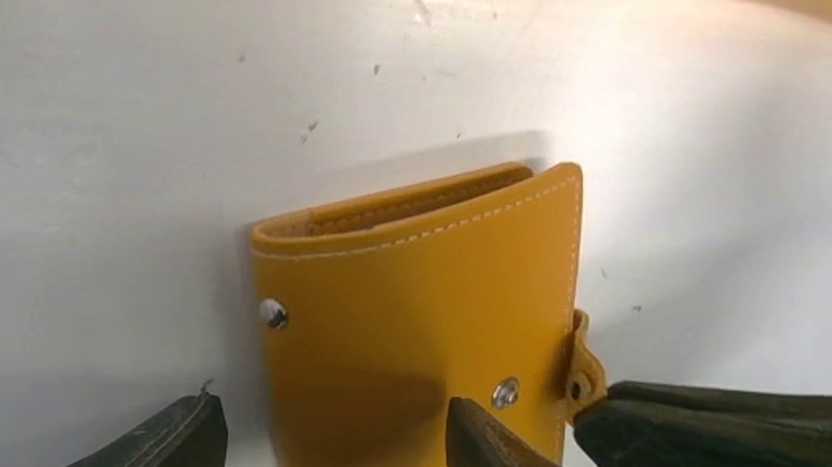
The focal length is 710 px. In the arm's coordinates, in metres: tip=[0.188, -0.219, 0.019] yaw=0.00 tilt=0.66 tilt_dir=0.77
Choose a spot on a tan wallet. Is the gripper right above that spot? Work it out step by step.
Tan wallet: pixel (416, 277)
Spot straight below the gripper: (329, 408)
Gap right in the picture ~ 0.017 m
Gap up in the picture ~ 0.029 m
Picture right, in the arm's axes = (cos(yaw), sin(yaw)) = (cos(0.00), sin(0.00)) = (1.000, 0.000)
Picture up, in the arm's axes = (-sin(yaw), cos(yaw)) = (0.000, 1.000)
Move = gap right * picture right + gap up * picture up = 0.017 * (1.000, 0.000) + 0.029 * (0.000, 1.000) = (0.017, 0.029) m
Goal = tip + move = (0.188, -0.219) + (0.017, 0.029) = (0.205, -0.190) m
Distance to move = sqrt(0.017**2 + 0.029**2) = 0.034 m
Lined up (within 0.02 m)? 0.034 >= 0.02, so no
